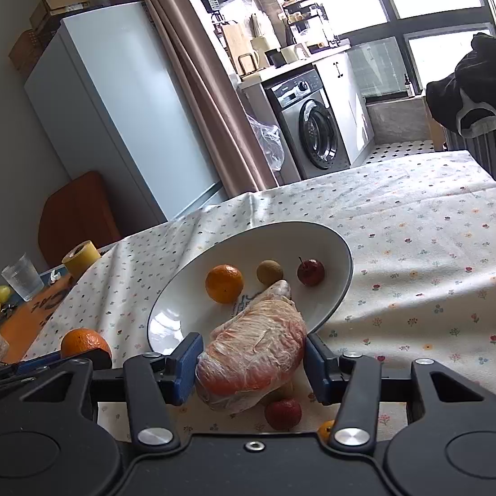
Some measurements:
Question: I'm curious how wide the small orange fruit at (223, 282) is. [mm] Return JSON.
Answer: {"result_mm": 38}

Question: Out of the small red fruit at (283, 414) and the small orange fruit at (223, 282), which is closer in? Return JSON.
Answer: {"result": "small red fruit"}

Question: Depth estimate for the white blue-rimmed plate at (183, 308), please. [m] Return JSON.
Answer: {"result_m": 0.348}

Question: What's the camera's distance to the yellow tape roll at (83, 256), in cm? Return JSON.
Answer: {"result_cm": 61.8}

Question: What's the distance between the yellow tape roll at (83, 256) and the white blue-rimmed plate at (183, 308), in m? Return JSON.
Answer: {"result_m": 0.387}

